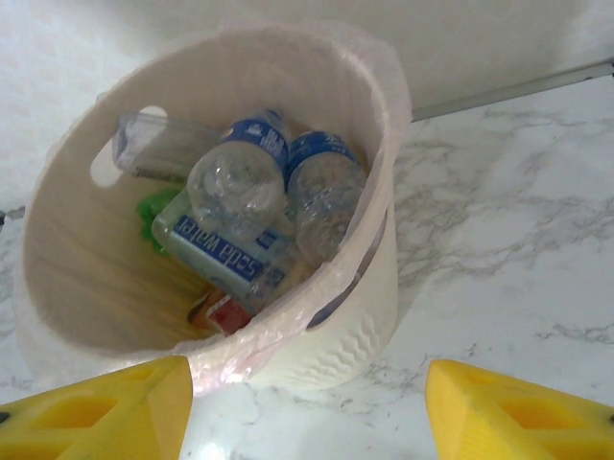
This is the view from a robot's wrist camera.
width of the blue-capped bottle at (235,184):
6.3 centimetres.
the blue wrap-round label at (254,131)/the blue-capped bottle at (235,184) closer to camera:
The blue-capped bottle.
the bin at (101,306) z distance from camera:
28.6 centimetres.
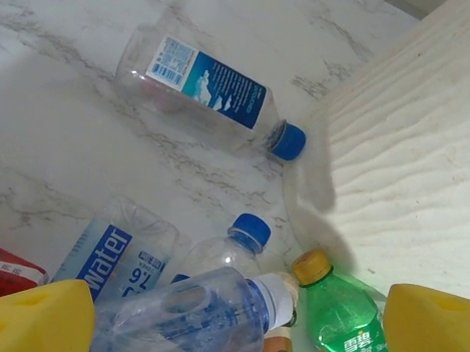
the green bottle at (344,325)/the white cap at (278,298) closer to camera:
The white cap.
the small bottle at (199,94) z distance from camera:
29.2 centimetres.
